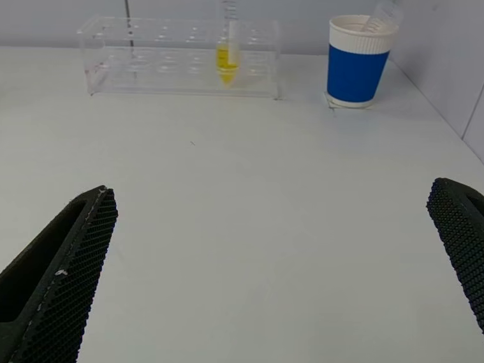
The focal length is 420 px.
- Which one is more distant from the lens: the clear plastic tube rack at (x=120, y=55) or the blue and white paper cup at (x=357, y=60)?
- the clear plastic tube rack
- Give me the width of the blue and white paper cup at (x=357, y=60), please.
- 6.4 centimetres
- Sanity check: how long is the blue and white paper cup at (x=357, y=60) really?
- 11.1 centimetres
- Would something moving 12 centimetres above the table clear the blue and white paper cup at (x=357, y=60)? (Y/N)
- Y
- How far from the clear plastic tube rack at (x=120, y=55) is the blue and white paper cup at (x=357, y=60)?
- 32.1 centimetres
